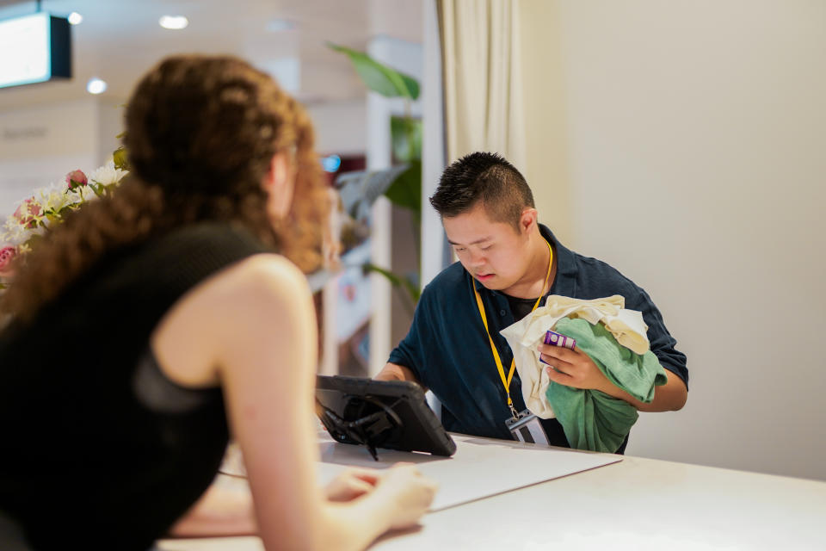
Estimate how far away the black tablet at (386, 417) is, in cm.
170.9
